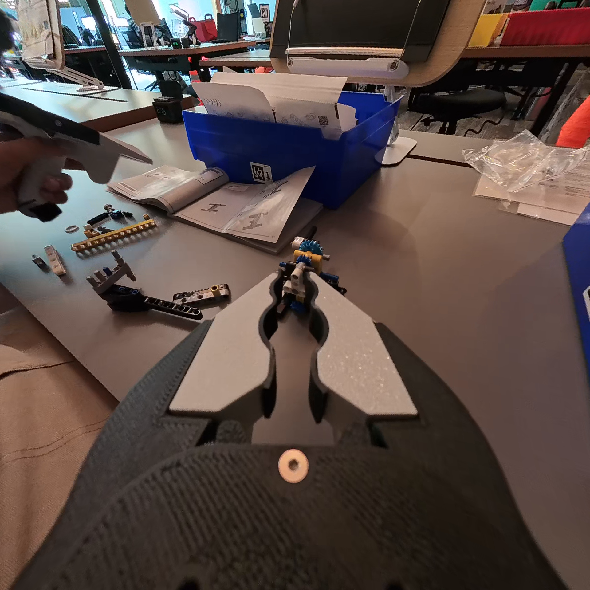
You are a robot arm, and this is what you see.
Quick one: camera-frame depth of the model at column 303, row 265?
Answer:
Around 7.9 inches
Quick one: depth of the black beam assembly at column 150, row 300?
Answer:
Around 9.3 inches
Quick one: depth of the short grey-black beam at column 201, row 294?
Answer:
Around 9.8 inches
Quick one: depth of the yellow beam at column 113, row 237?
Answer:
Around 13.1 inches
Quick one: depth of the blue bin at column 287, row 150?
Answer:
Around 13.1 inches
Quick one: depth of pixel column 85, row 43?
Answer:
Around 137.0 inches
